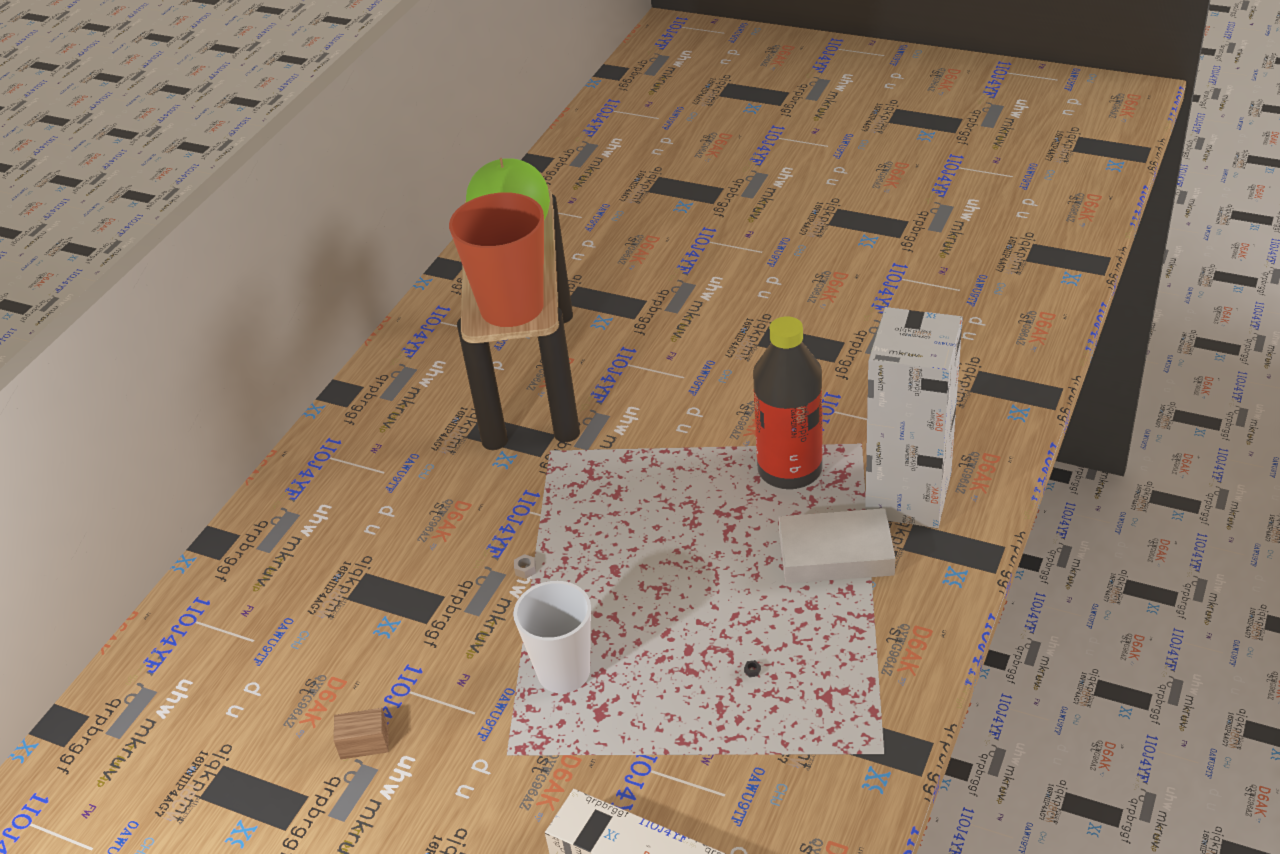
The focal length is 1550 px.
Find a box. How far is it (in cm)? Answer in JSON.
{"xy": [912, 414], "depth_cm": 136.0}
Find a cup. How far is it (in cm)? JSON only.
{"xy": [505, 267], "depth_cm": 141.2}
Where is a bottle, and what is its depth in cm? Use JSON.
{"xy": [788, 409], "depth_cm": 143.1}
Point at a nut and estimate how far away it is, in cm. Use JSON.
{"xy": [523, 562], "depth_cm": 145.5}
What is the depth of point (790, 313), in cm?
170.1
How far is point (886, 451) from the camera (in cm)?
140.0
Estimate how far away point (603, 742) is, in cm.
130.2
